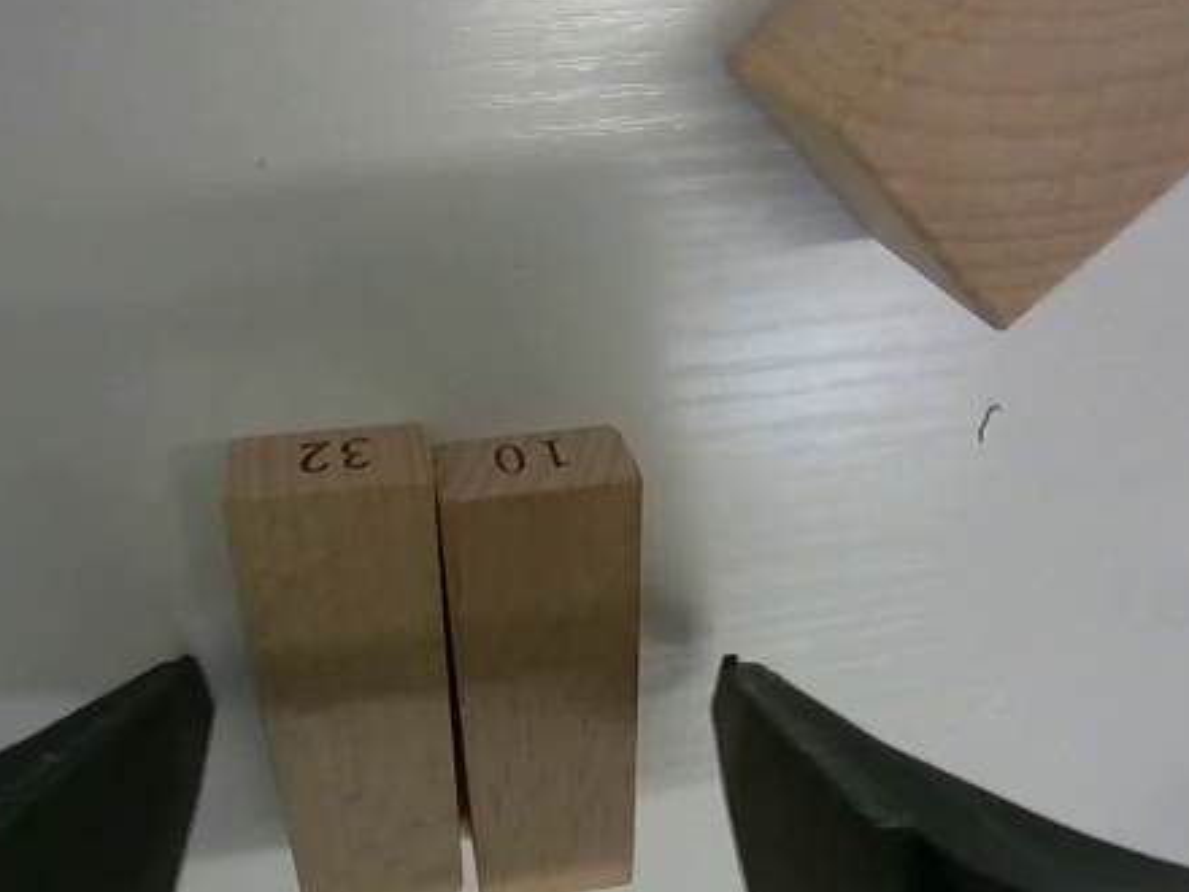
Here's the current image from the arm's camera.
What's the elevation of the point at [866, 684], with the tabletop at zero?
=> approx. 0.0 centimetres
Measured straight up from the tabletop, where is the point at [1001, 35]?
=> approx. 2.9 centimetres
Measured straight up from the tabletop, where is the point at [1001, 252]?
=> approx. 2.9 centimetres
